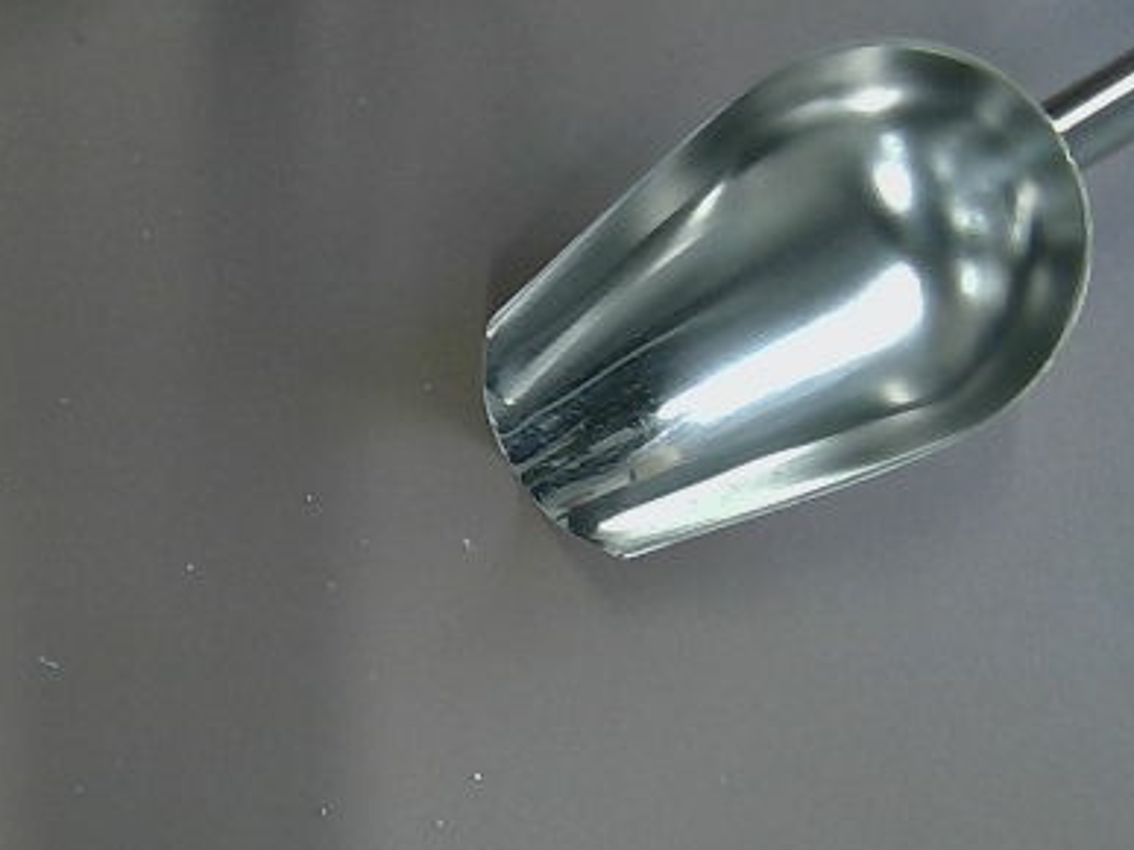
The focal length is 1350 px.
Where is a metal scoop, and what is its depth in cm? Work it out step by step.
Pixel: (845, 274)
Opposite edges: (888, 46), (1019, 394)
Apparent span = √((1019 − 888)² + (394 − 46)²) = 372 px
Physical span ≈ 8.9 cm
Depth = focal length × physical span ÷ apparent span = 1350 × 8.9 ÷ 372 = 32.3 cm
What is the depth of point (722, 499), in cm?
34.4
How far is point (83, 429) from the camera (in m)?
0.37
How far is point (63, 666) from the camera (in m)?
0.37
